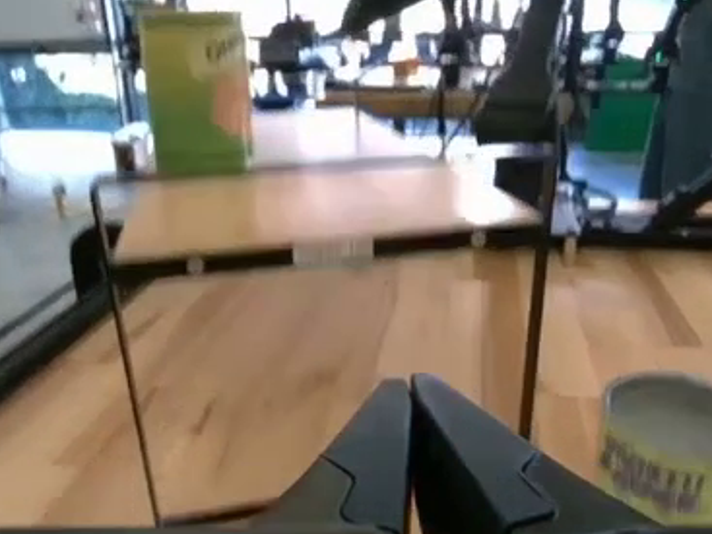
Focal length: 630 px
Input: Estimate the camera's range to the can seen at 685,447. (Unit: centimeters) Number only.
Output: 25.0
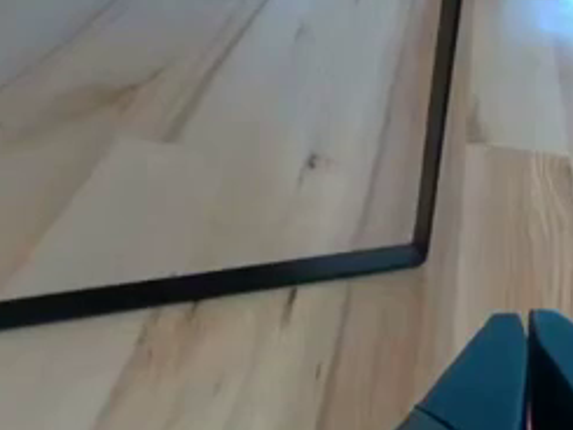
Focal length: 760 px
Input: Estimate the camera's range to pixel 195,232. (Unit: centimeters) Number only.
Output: 26.0
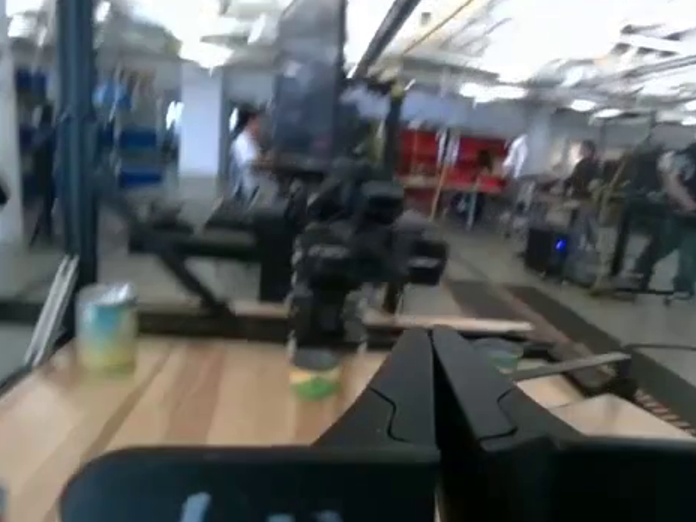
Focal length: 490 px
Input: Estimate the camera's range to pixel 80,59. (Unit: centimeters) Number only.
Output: 65.5
